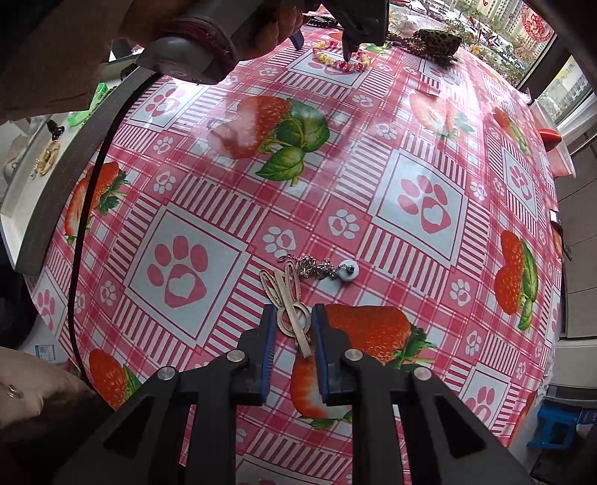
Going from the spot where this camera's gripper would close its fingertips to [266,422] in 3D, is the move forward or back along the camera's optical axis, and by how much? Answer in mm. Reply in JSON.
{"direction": "back", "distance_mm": 20}

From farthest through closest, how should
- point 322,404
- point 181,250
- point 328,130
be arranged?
1. point 328,130
2. point 181,250
3. point 322,404

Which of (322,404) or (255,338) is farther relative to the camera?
(322,404)

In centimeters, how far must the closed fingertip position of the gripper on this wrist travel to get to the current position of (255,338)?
4.4

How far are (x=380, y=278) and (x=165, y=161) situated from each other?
176 millimetres

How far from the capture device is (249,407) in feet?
0.37

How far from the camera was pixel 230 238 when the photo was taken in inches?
5.35

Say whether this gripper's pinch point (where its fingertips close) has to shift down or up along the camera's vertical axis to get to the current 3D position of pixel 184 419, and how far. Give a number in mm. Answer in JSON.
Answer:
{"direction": "down", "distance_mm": 21}

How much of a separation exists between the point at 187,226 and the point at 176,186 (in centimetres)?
3.4

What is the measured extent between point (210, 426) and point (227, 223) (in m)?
0.12

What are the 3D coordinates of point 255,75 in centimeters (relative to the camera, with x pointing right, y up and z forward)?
(-3.6, 17.6, 17.4)

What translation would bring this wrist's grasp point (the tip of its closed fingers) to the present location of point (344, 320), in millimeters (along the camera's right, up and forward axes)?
(29, -1, -5)

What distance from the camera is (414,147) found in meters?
0.15

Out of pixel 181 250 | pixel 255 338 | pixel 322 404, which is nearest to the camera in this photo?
pixel 255 338

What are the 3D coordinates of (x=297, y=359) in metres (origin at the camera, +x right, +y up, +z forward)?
(0.003, -0.059, 0.119)

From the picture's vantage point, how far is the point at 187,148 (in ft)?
0.50

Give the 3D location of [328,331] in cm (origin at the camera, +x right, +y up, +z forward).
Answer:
(1.6, -3.3, 9.5)

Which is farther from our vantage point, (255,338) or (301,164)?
(301,164)

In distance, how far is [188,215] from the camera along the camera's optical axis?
140 millimetres

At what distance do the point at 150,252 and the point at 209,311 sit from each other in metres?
0.06

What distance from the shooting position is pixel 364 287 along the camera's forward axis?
5.09 inches

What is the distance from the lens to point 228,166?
14.7cm

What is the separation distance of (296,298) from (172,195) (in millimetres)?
110

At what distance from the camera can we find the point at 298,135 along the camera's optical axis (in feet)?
0.50

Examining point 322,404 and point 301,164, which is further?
point 301,164

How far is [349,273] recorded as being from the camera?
4.93 inches

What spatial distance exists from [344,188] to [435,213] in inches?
2.77
